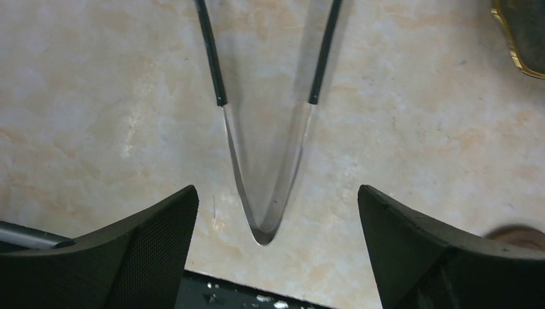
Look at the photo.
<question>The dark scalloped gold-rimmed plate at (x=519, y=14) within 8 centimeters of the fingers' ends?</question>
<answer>Nope.</answer>
